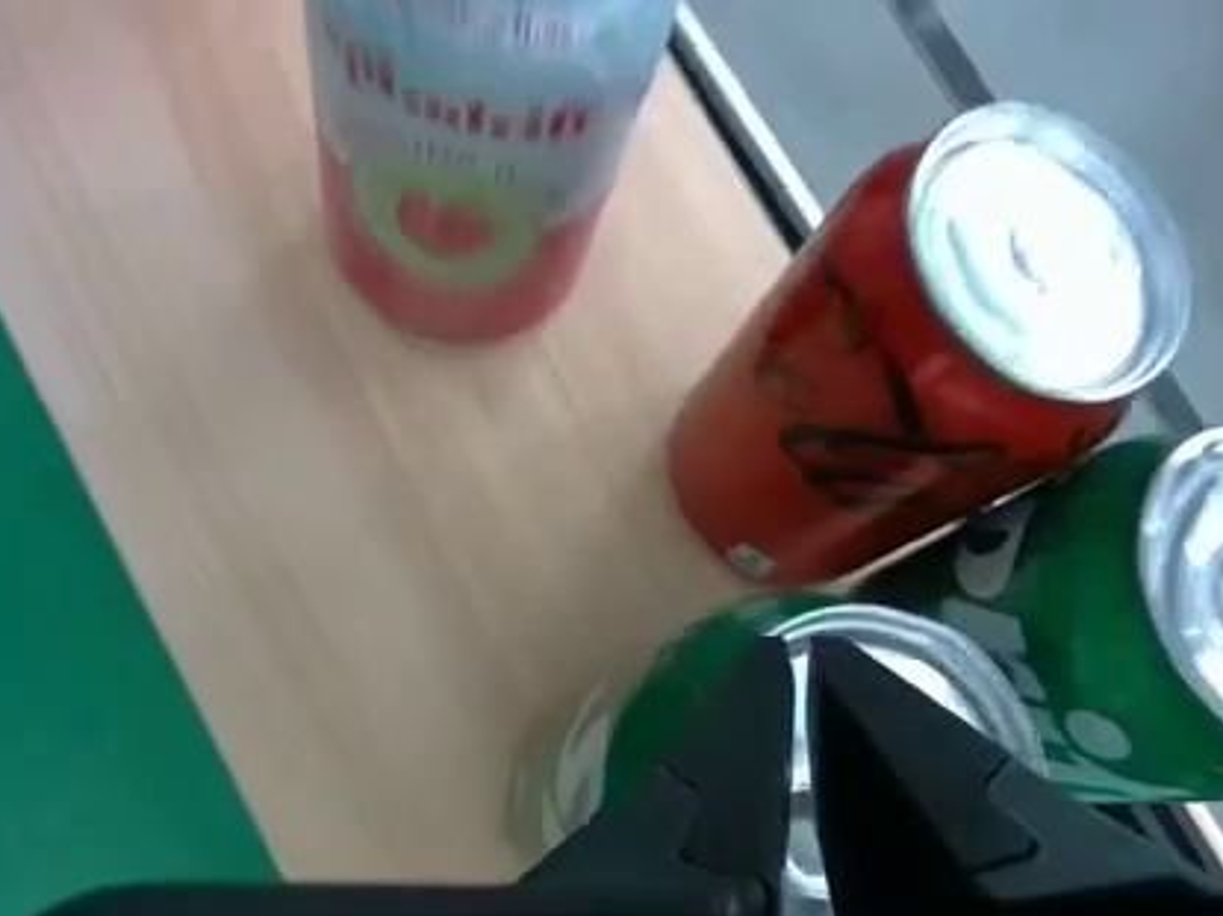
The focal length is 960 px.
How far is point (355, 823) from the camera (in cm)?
21.3
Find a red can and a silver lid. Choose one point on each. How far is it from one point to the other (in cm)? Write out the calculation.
Red can: pixel (956, 337), depth: about 15.2 cm
Silver lid: pixel (1041, 231), depth: about 16.1 cm
Gap across the image: about 2.6 cm
Depth gap = 16.1 - 15.2 = 0.9 cm
Distance = sqrt(gap across the image^2 + depth gap^2) = sqrt(2.6^2 + 0.9^2) = 2.8 cm
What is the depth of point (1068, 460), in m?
0.168
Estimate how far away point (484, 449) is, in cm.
24.4
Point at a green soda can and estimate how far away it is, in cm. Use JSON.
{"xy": [1180, 593], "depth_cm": 14.7}
